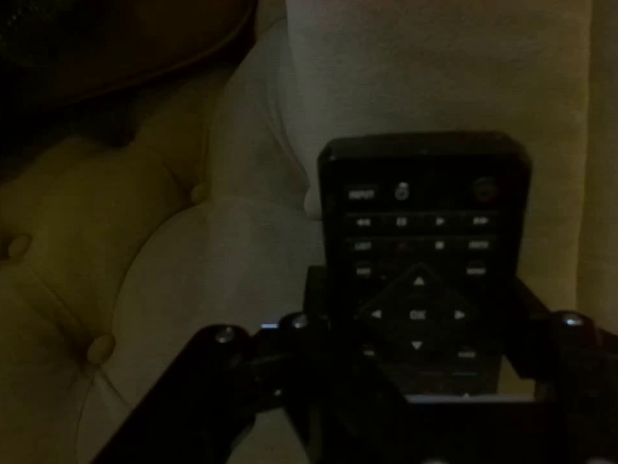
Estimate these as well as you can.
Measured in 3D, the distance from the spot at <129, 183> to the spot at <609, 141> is 30.6 cm.
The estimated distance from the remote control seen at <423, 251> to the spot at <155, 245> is 22.9 cm.
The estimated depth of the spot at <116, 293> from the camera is 31.2 cm.
